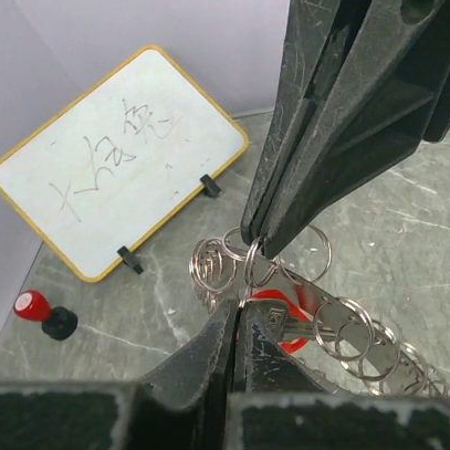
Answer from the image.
Q: Estimate the distance between the camera and the whiteboard. Use millimetres. Roughly is fine.
A: 587 mm
Q: I'm curious how long the whiteboard is. Use millimetres. Roughly is fine.
A: 297 mm
Q: The whiteboard less wide than 100 mm? Yes or no?
A: no
